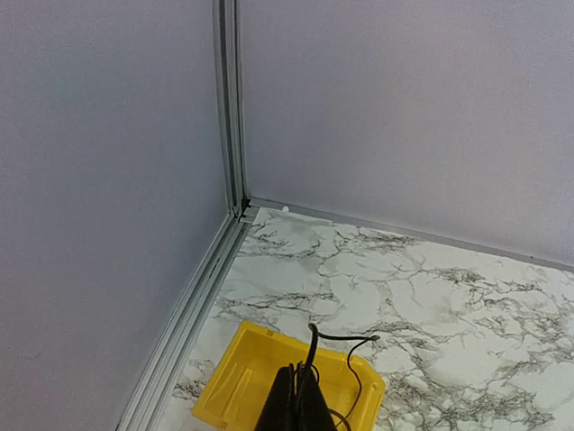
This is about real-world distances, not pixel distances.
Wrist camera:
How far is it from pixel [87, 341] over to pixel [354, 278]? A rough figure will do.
~380 mm

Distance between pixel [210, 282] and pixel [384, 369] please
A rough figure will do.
Estimated: 293 mm.

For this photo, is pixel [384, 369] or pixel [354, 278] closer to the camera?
That's pixel [384, 369].

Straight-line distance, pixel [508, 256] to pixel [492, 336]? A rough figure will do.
Approximately 205 mm.

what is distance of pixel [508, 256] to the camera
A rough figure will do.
Maybe 494 mm.

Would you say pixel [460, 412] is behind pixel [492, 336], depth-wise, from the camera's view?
no

